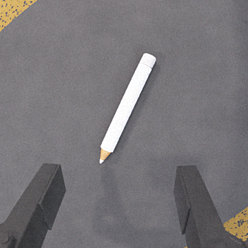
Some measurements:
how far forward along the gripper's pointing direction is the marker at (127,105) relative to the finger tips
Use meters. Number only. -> 0.10
